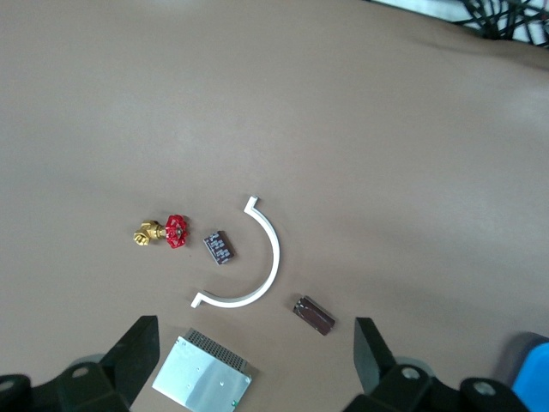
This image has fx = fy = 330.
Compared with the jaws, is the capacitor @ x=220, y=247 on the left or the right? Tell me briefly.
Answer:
Left, no doubt.
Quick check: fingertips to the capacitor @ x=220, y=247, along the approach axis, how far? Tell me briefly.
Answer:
About 33.9 cm, forward only.
